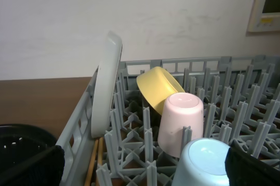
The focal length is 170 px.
### Which way is the blue cup near (203, 164) from the fingertips, left or right, and how far?
right 6 centimetres

### Distance the end effector must still advance to draw level with the blue cup near (203, 164)?
5 centimetres

